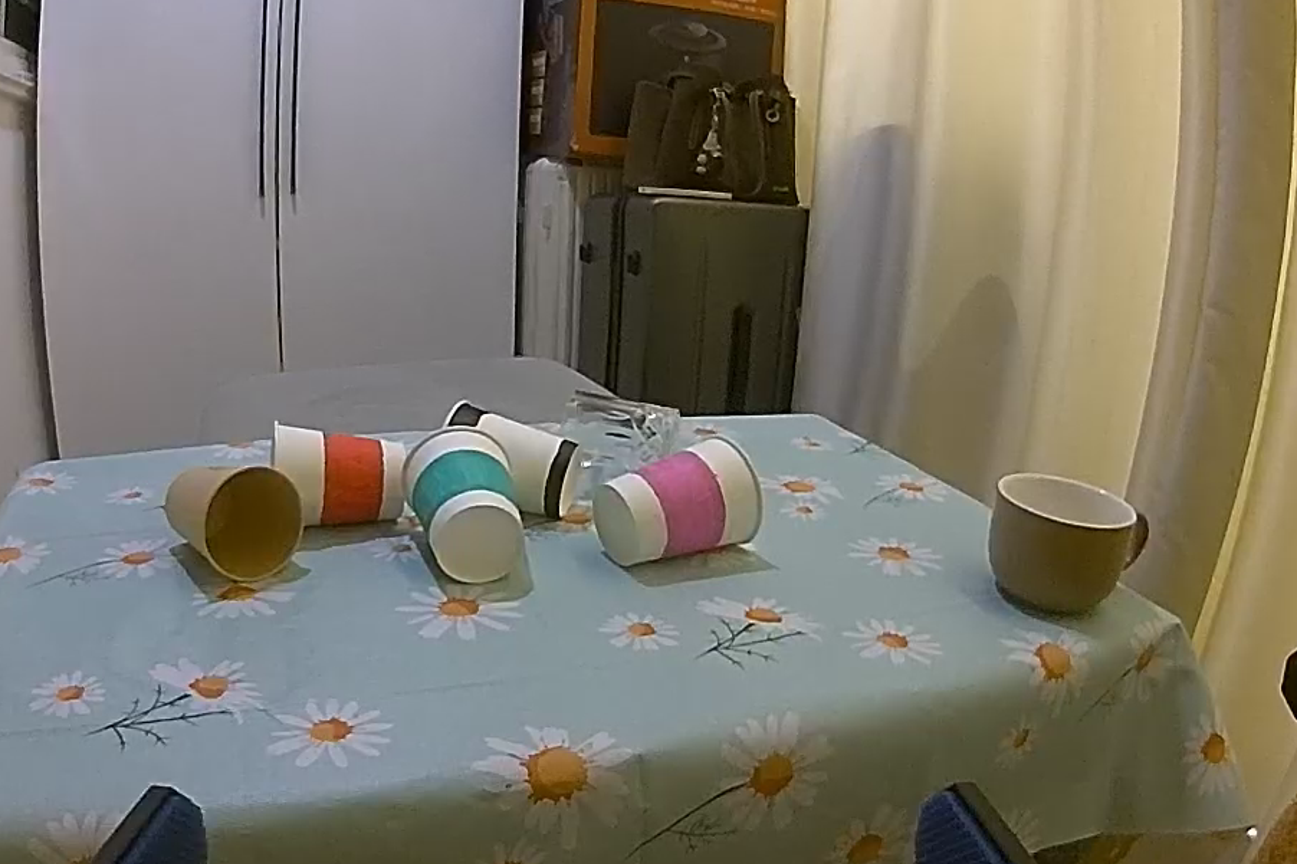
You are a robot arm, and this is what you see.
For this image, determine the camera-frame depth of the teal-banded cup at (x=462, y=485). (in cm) 52.7 centimetres
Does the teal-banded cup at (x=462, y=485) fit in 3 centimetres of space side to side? no
